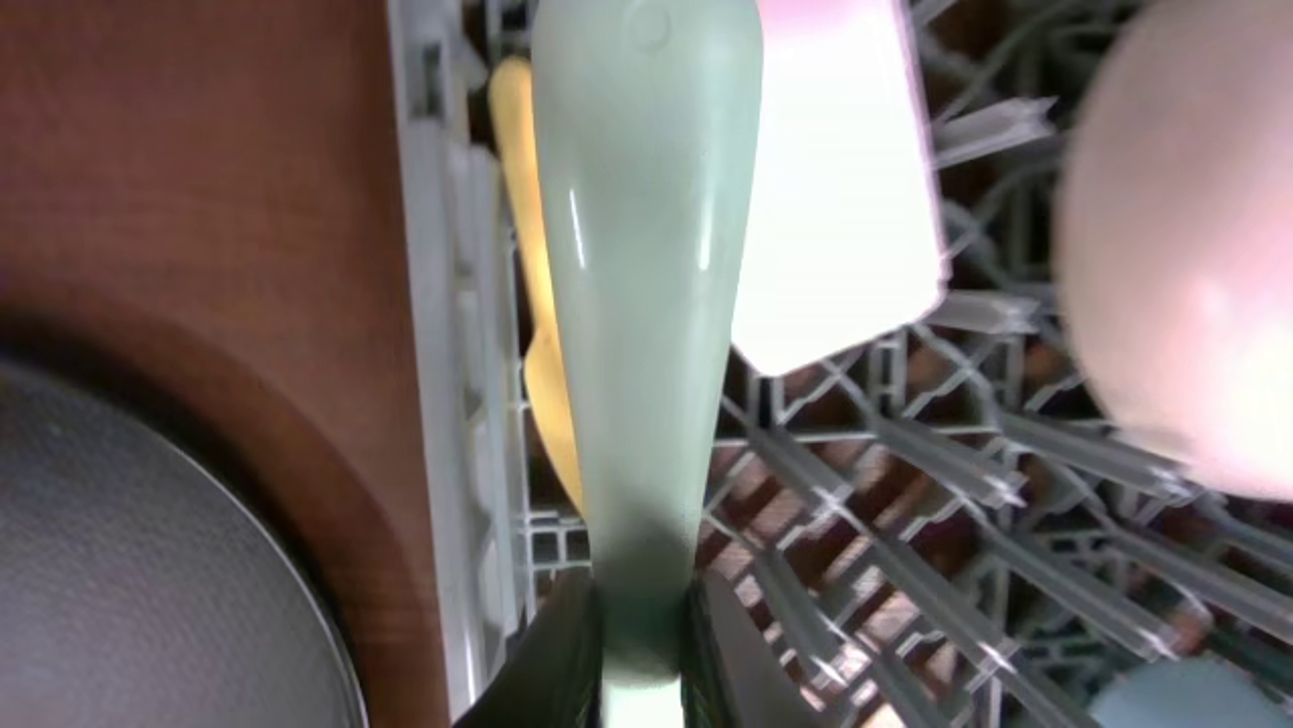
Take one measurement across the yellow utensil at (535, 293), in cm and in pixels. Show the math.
Actual span: about 14.8 cm
Endpoints: (507, 61), (558, 477)
Span in pixels = sqrt((558 - 507)^2 + (477 - 61)^2) = 419 px
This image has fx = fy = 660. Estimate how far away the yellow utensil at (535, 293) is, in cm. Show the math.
Depth = focal length * actual span / span in pixels = 660 * 14.8 / 419 = 23.3 cm
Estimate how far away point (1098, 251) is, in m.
0.20
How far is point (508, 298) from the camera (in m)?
0.23
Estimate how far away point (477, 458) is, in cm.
18.6
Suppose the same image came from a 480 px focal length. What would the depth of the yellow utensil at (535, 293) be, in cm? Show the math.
Depth = focal length * actual span / span in pixels = 480 * 14.8 / 419 = 17.0 cm
